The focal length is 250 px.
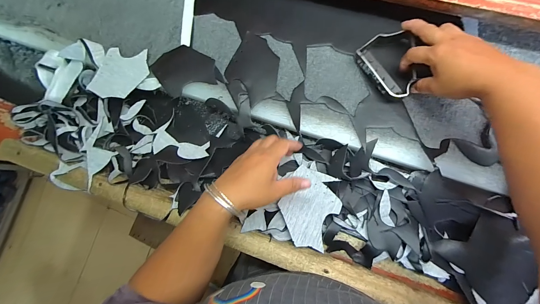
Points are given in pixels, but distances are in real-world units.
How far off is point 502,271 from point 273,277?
0.346 meters

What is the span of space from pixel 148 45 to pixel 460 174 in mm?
616

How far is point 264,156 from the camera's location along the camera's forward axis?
33.9 cm

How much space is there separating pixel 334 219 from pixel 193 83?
361 millimetres

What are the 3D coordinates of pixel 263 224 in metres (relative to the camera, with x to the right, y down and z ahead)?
(-0.012, 0.125, 0.425)

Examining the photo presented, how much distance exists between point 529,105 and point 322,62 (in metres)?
0.285

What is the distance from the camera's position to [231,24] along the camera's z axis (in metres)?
0.486

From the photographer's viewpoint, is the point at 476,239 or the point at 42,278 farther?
the point at 42,278

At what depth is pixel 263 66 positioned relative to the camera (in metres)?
0.465

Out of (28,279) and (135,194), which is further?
(28,279)

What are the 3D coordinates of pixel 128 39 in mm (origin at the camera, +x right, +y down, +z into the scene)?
(-294, -234, 514)

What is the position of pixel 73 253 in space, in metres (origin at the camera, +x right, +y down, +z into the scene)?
(-1.085, 0.559, 1.368)

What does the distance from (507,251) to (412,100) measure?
0.262m

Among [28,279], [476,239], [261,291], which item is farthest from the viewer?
[28,279]

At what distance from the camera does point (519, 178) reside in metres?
0.271

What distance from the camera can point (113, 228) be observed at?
1.503 metres

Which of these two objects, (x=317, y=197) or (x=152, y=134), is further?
(x=152, y=134)

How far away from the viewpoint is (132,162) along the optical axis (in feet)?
1.565

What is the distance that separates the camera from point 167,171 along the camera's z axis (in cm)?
46.3

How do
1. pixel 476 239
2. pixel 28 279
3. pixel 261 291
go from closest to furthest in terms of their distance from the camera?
pixel 261 291 < pixel 476 239 < pixel 28 279

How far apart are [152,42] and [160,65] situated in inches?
2.57

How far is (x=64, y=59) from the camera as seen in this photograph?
510 mm

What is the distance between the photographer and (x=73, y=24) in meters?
0.532
